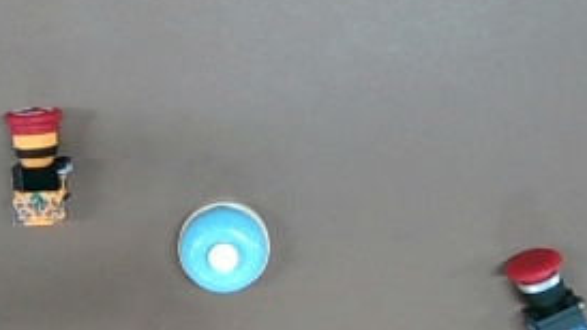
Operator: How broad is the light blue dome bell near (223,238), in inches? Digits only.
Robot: 2.4
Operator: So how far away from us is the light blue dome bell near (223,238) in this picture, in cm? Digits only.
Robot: 55.4
